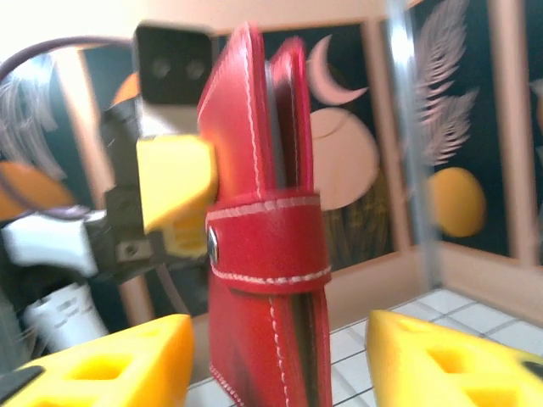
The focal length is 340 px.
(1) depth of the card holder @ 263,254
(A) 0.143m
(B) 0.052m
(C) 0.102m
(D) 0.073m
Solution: D
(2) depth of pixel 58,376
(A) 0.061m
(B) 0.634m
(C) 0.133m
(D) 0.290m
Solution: A
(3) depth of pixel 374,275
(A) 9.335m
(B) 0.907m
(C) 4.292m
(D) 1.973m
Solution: B
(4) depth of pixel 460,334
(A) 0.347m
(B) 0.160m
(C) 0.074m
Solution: C
